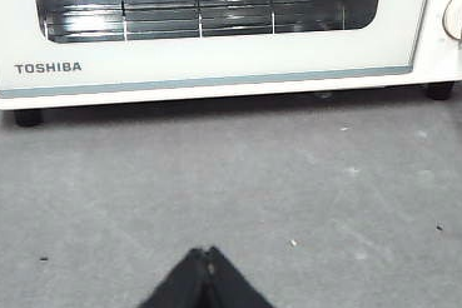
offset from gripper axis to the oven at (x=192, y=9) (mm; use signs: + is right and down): [-8, -29]
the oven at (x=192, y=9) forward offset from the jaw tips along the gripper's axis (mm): 268
